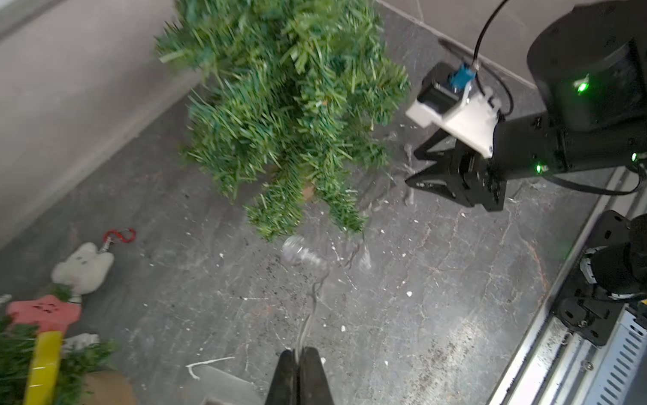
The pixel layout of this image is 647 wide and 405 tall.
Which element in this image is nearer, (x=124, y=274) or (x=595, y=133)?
(x=595, y=133)

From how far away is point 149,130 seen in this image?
1.768ft

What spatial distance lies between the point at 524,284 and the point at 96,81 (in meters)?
0.76

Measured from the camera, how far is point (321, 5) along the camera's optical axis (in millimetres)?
226

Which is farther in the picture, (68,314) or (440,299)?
(440,299)

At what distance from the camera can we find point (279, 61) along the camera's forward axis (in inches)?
10.08

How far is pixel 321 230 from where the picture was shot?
0.48m

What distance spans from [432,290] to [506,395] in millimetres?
151

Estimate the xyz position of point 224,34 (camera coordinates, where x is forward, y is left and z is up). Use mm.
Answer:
(224, 79, 125)

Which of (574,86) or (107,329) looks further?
(107,329)

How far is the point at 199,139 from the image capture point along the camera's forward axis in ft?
0.92

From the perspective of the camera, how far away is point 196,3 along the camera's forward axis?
0.664 ft

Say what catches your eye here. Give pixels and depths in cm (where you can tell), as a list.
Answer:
- tabletop (401, 338): 42.9 cm
- bulb (298, 251): 46.7 cm
- string light (304, 332)

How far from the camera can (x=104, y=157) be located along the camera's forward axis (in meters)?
0.51

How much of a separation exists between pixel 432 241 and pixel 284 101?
0.33m

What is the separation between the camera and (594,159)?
0.25 metres

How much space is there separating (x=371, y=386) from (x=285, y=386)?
385 mm

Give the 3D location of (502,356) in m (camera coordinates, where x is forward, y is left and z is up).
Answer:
(0.427, -0.250, -0.203)
